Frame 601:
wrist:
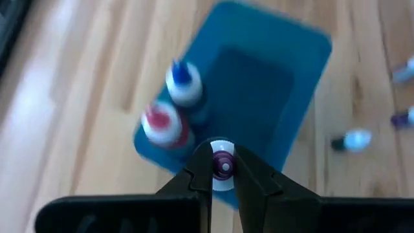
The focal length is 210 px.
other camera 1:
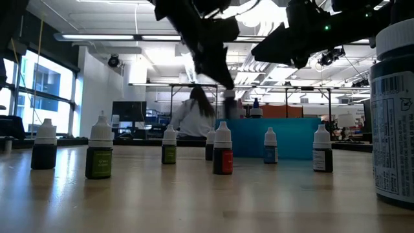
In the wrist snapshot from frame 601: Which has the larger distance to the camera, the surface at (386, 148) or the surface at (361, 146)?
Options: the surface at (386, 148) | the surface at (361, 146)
the surface at (386, 148)
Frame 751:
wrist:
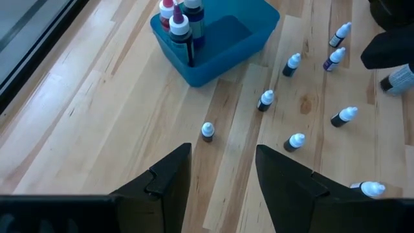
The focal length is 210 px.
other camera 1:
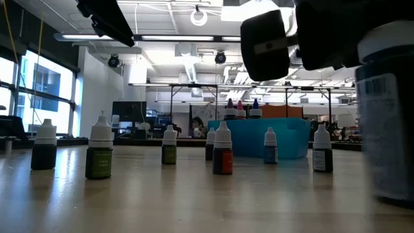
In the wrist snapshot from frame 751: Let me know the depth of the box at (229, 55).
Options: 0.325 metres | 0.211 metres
0.325 metres
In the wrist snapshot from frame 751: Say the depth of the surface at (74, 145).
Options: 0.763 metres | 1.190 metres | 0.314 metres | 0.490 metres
0.314 metres
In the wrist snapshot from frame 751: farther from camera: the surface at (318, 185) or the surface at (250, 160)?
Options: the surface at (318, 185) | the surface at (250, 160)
the surface at (250, 160)
